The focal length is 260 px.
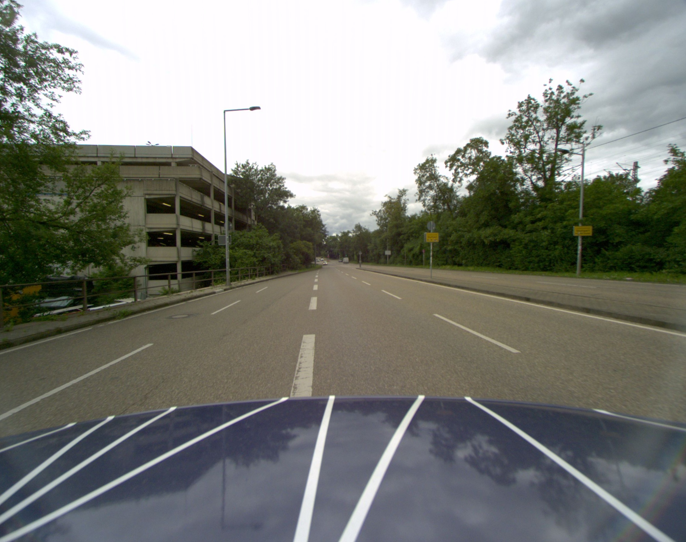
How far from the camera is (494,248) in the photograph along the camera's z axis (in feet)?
87.4

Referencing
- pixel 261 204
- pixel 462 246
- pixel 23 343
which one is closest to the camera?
pixel 23 343

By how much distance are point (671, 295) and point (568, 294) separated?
9.68 ft

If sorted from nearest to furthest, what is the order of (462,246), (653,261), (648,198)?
(653,261) → (648,198) → (462,246)

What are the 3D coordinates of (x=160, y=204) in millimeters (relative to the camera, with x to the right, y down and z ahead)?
(-18127, -6547, 25274)

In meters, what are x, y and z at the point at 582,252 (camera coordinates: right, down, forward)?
(15.36, -1.20, 17.61)

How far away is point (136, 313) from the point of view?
876 cm

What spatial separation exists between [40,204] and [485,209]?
94.7 ft

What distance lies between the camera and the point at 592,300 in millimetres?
9115

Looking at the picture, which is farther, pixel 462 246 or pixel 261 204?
pixel 261 204

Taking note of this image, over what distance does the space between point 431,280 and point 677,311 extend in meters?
10.0

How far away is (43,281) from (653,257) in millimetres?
27477

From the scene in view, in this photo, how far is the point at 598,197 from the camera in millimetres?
17902

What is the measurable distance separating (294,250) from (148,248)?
22712mm

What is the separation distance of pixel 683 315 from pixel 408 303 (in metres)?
6.51

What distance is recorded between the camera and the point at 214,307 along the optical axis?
1032 centimetres

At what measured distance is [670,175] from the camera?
42.6 feet

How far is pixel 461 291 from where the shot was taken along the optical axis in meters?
12.4

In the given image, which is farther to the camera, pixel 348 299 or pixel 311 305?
pixel 348 299

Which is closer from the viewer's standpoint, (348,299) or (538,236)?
(348,299)

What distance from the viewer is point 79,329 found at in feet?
22.1

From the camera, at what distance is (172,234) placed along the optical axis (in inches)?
1035

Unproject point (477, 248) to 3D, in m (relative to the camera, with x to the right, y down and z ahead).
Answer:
(14.19, -2.39, 28.68)
